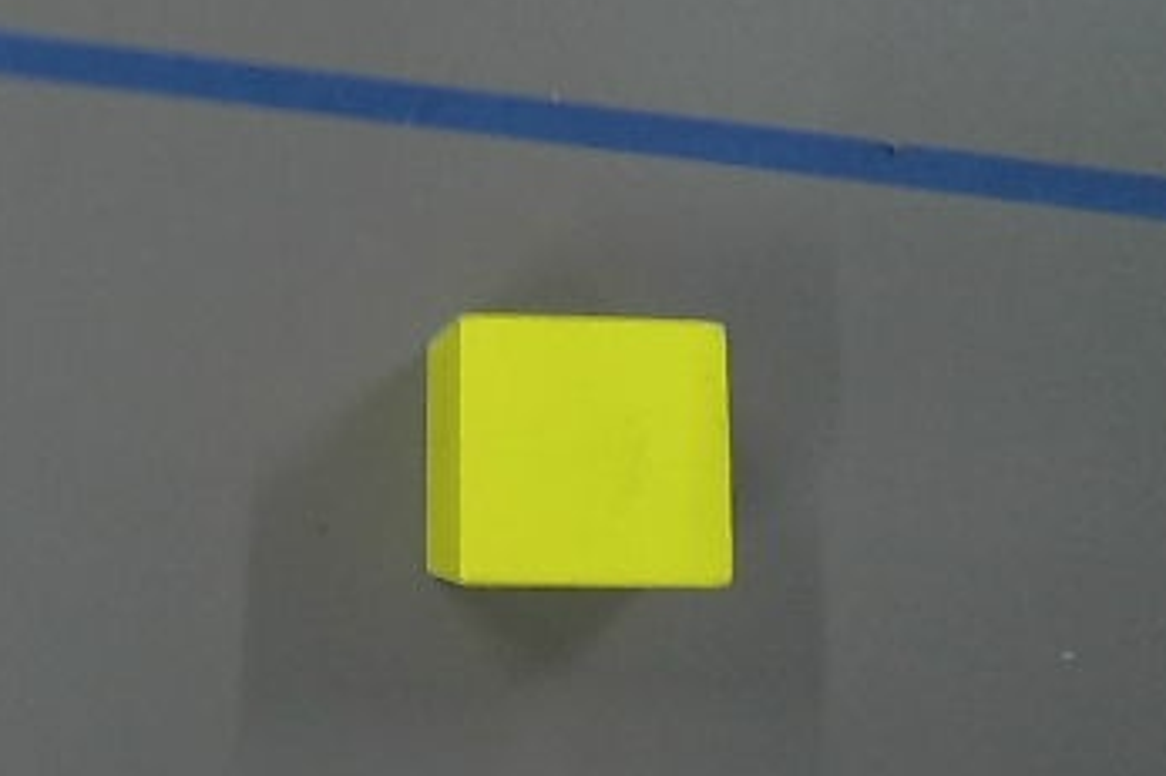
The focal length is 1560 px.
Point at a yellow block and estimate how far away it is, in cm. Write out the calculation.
Position in the image: (576, 424)
Edges: (579, 317), (579, 586)
Apparent size = 586 - 317 = 269 px
Real size ≈ 4.9 cm
Depth = focal length * real size / apparent size = 1560 * 4.9 / 269 = 28.4 cm
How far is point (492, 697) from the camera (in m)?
0.339
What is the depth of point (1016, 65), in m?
0.365
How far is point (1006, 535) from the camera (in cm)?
34.8
